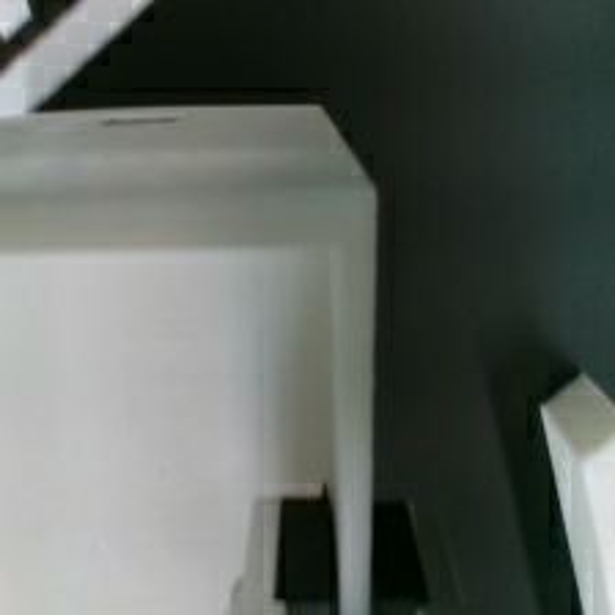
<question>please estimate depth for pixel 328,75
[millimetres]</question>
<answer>169 mm.</answer>
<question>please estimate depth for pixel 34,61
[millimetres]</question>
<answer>163 mm.</answer>
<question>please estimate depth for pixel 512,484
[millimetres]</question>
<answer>200 mm.</answer>
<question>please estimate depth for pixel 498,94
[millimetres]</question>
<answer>172 mm.</answer>
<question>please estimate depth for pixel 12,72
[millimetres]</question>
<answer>163 mm.</answer>
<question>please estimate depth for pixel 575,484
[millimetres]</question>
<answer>179 mm.</answer>
